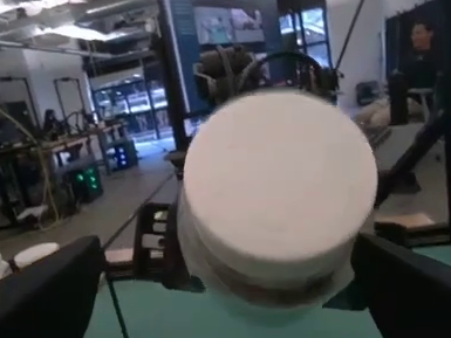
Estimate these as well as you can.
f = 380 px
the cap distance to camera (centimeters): 10
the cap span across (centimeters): 5
